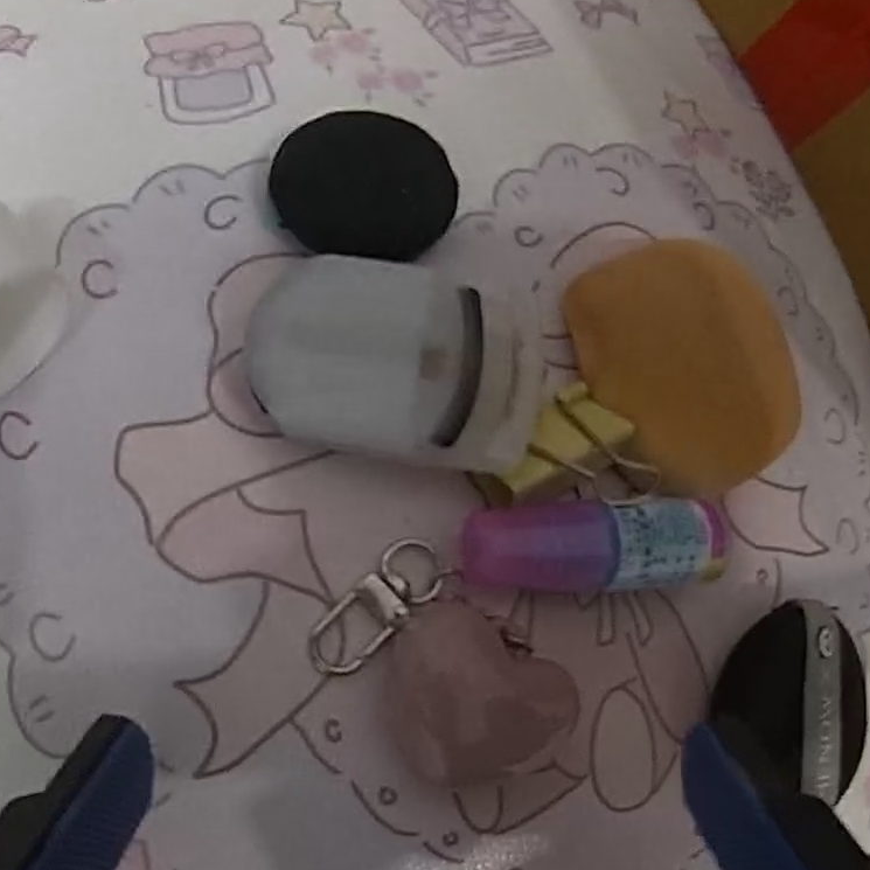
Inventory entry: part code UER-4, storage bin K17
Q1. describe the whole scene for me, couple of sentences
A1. Several small items sit on a pale cloth printed with bows and other line drawings, including a purple bottle-like tube, a yellow binder clip, a pink heart keychain and a translucent rounded plastic item. There's also a flat orange-tan pad, a black oval piece and a black round item with a grey lettered strap. Two blue and black gripper tips show at the bottom corners.

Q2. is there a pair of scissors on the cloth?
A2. No, there are no scissors in view.

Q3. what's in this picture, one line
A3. A gripper's view of a handful of small personal and stationery items lying on a pale, pastel-printed cloth.

Q4. Depth to the grey-white jar at [390, 362], please. In cm, please. Answer in JSON.
A4. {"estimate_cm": 12.3}

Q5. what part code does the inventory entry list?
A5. The part code is UER-4.

